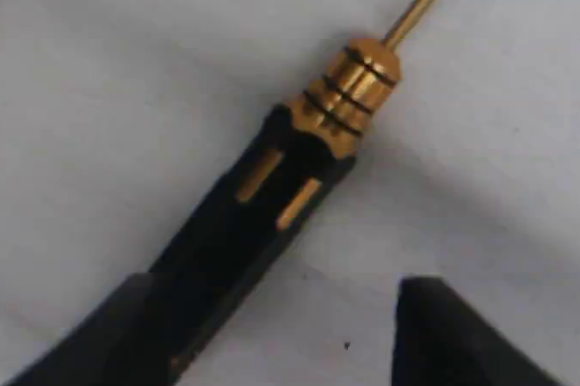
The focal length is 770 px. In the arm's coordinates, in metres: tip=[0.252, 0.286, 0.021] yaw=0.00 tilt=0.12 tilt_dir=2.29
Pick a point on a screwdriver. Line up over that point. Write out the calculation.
Screwdriver: pixel (276, 190)
Where the gripper would land: (294, 245)
Gap right in the image: about -0.003 m
Gap up in the image: about 0.015 m
Image right, in the arm's axes = (cos(yaw), sin(yaw)) = (cos(0.00), sin(0.00)) = (1.000, 0.000)
Image up, in the arm's axes = (-sin(yaw), cos(yaw)) = (0.000, 1.000)
Move = gap right * image right + gap up * image up = -0.003 * (1.000, 0.000) + 0.015 * (0.000, 1.000) = (-0.003, 0.015) m
New position = tip + move = (0.252, 0.286) + (-0.003, 0.015) = (0.249, 0.301) m
Length of the move = sqrt((-0.003)^2 + 0.015^2) = 0.015 m
Lined up before the move (within 0.02 m)? 0.015 < 0.02, so yes
